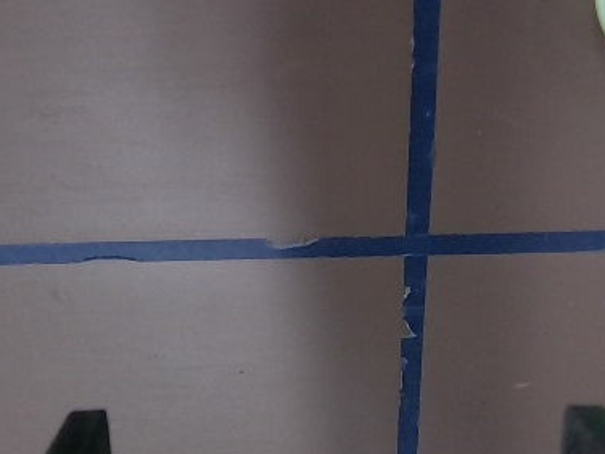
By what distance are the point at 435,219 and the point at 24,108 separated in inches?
6.82

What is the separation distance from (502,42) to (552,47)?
0.02m

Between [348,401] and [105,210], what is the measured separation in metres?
0.14

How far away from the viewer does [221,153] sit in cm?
30.6

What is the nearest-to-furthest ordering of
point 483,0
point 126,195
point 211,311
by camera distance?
1. point 483,0
2. point 126,195
3. point 211,311

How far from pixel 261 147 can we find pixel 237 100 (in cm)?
2.1

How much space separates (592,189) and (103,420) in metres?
0.24

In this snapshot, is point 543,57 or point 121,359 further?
point 121,359

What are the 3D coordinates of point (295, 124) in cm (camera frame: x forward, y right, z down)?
(30.1, -0.3, -4.1)

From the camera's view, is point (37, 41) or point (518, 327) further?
point (518, 327)

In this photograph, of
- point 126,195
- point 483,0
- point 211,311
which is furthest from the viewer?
point 211,311

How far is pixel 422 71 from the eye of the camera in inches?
11.49

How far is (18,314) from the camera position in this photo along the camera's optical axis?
336mm

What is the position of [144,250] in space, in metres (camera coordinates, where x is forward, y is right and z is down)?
(0.322, -0.068, 0.010)

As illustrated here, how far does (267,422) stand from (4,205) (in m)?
0.16

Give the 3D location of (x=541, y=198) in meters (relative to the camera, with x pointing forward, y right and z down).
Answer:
(0.313, 0.098, -0.012)

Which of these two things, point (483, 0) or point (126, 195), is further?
point (126, 195)

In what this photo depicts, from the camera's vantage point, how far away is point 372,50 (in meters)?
0.29

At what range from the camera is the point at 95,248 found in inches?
12.70

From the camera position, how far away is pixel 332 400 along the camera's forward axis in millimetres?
353

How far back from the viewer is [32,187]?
31.2cm

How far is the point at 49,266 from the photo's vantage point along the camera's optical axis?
1.070 ft

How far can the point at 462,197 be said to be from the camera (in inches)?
12.31
